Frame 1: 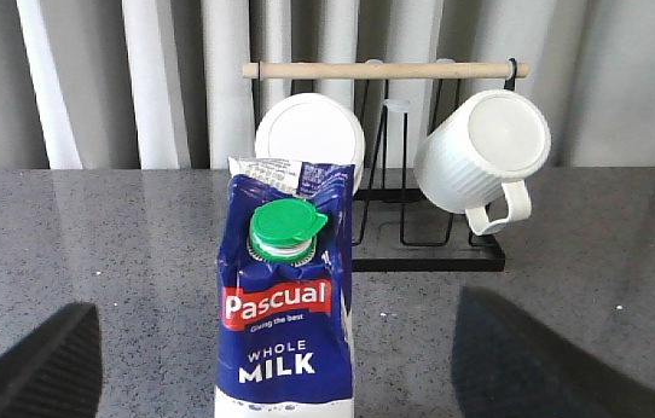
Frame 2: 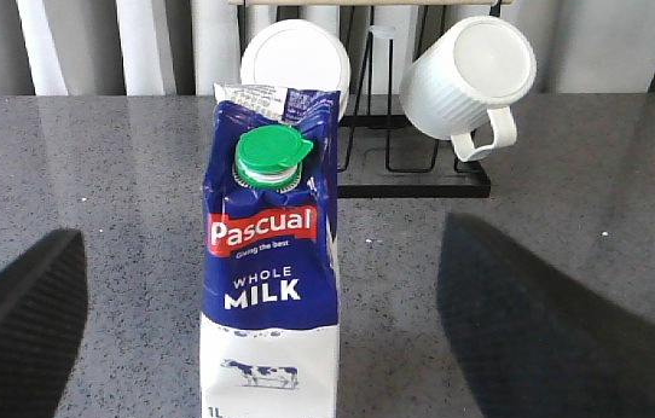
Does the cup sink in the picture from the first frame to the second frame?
no
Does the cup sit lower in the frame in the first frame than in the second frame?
yes
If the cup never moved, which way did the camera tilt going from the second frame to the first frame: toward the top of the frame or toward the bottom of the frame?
toward the top of the frame
